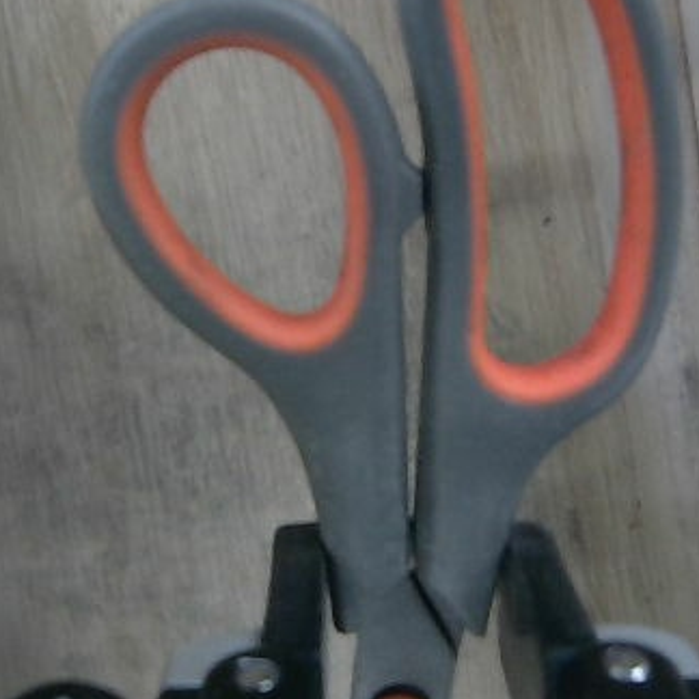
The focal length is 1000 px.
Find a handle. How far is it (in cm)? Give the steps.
Pixel: (497, 413)
Endpoints: (430, 257), (674, 250)
Size in the image = √((674 - 430)² + (257 - 250)²) = 244 px
Real size ≈ 3.3 cm
Depth = focal length × real size / size in the image = 1000 × 3.3 / 244 = 13.5 cm
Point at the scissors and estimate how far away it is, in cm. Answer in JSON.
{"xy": [410, 570], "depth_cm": 14.8}
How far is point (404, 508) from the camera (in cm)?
14.6
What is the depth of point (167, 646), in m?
0.230
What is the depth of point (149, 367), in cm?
22.3
